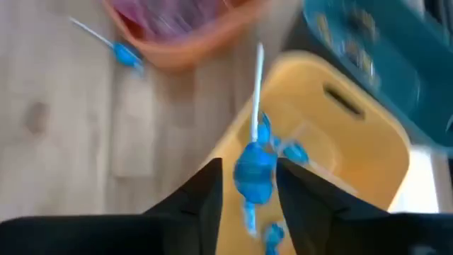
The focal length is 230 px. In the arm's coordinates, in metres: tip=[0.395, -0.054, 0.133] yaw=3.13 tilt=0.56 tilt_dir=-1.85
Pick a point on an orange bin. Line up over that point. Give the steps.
Orange bin: pixel (172, 55)
Spot straight below the gripper: (219, 168)
Error right in the picture ≈ -0.047 m
Error up in the picture ≈ 0.086 m
Picture right, in the arm's axes = (cos(yaw), sin(yaw)) = (cos(3.13), sin(3.13)) = (-1.000, 0.012)
Picture up, in the arm's axes = (-sin(yaw), cos(yaw)) = (-0.012, -1.000)
Move = error right * picture right + error up * picture up = -0.047 * (-1.000, 0.012) + 0.086 * (-0.012, -1.000) = (0.046, -0.087) m
Target = tip + move = (0.395, -0.054) + (0.046, -0.087) = (0.441, -0.141) m
Length of the move = sqrt(0.046^2 + (-0.087)^2) = 0.098 m
Lined up to begin with (within 0.02 m)? 0.098 >= 0.02, so no
